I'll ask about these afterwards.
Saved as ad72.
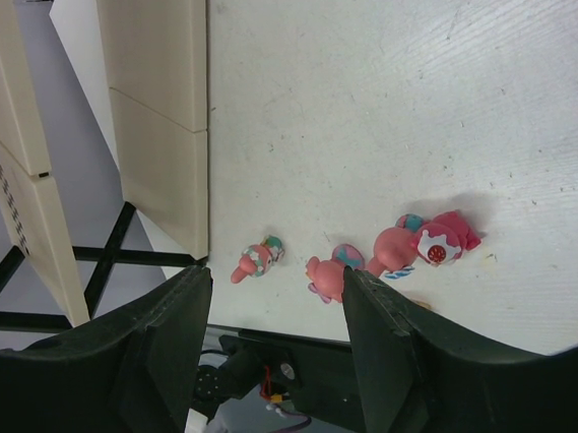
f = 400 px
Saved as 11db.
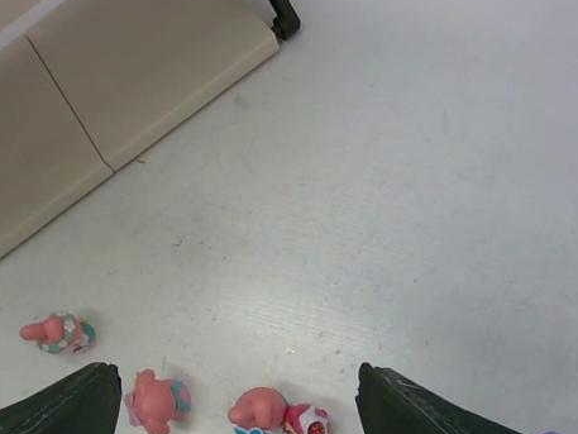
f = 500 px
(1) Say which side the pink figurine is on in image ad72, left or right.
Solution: right
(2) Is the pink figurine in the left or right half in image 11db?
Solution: left
